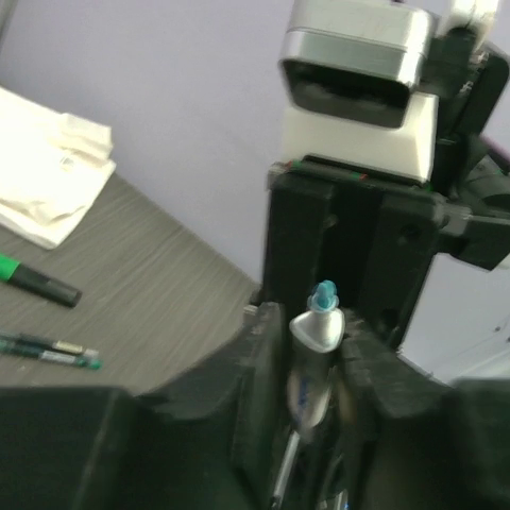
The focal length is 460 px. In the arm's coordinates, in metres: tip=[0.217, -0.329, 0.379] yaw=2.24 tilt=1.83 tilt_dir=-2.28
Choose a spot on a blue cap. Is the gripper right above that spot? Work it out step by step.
Blue cap: at (322, 302)
Where the gripper would land: below the picture
Gap right in the picture ≈ -0.008 m
Gap up in the picture ≈ -0.021 m (measured parallel to the ground, though from here the point appears above the landing spot)
Picture right, in the arm's axes = (cos(yaw), sin(yaw)) = (cos(2.24), sin(2.24)) = (-0.620, 0.784)
Picture up, in the arm's axes = (-sin(yaw), cos(yaw)) = (-0.784, -0.620)
Move = gap right * picture right + gap up * picture up = -0.008 * (-0.620, 0.784) + (-0.021) * (-0.784, -0.620) = (0.021, 0.007) m
Target = tip + move = (0.217, -0.329) + (0.021, 0.007) = (0.238, -0.322) m
Distance to move = sqrt(0.021^2 + 0.007^2) = 0.022 m
Lined up (within 0.02 m)? 0.022 >= 0.02, so no
